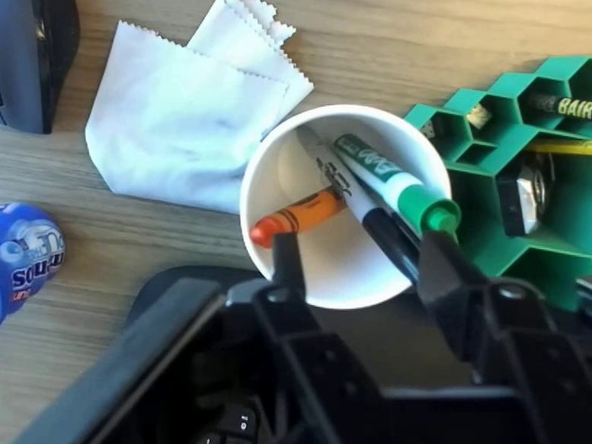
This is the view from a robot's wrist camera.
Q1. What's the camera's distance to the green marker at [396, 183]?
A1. About 236 mm.

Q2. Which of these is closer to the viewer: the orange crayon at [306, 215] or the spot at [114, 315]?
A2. The orange crayon at [306, 215].

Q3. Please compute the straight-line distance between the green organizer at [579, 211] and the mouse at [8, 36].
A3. About 309 mm.

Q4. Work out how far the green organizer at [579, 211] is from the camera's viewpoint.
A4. About 293 mm.

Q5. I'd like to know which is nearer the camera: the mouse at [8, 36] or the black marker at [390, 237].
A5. The black marker.

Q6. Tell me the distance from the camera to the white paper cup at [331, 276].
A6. About 266 mm.

